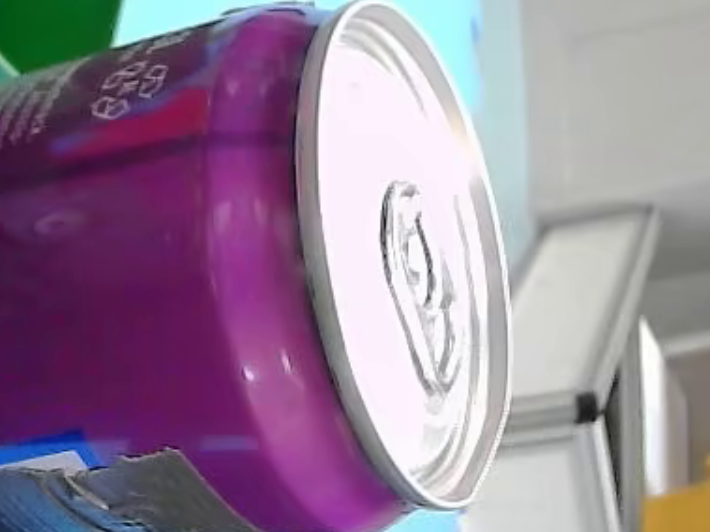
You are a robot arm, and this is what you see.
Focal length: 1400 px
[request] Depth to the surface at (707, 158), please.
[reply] Approximately 1.54 m.
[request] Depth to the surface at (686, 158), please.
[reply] Approximately 1.55 m.
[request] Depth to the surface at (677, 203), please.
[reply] Approximately 1.56 m.
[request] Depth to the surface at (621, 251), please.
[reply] Approximately 1.50 m.
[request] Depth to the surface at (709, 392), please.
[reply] Approximately 1.55 m.
